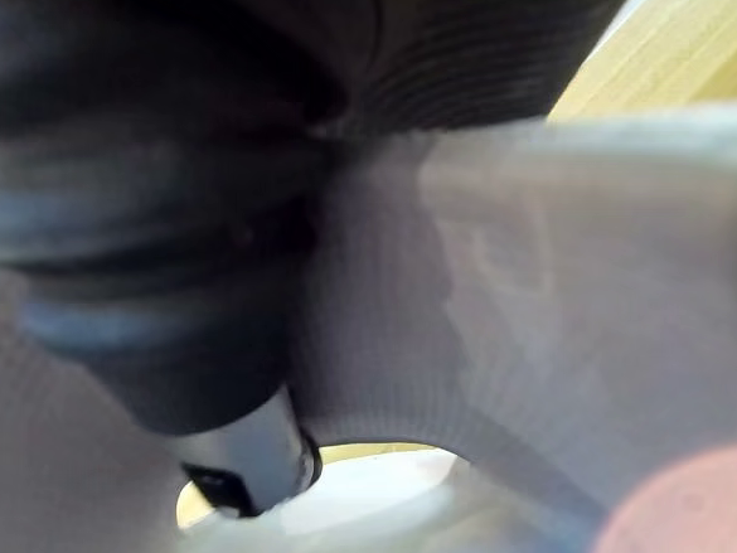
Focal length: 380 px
Depth of pixel column 292, row 401 from the viewer?
Answer: about 0.082 m
camera to pixel column 286, row 473 distance pls
Answer: about 0.073 m
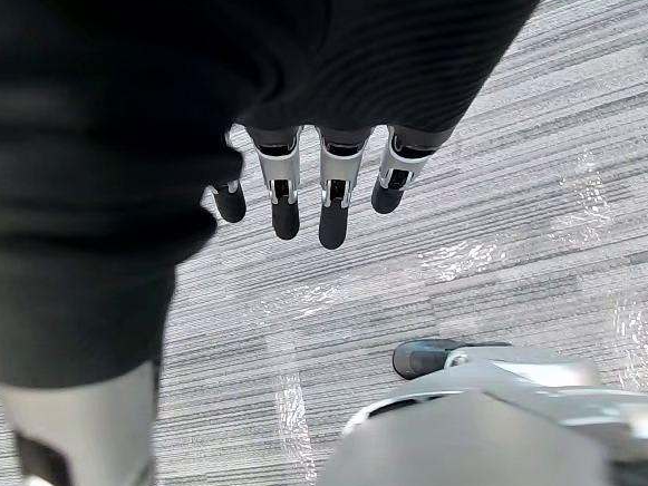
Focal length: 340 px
Depth of pixel column 135, row 276 from the viewer?
Answer: about 0.047 m
camera to pixel column 270, row 162 distance pls
Answer: about 0.121 m
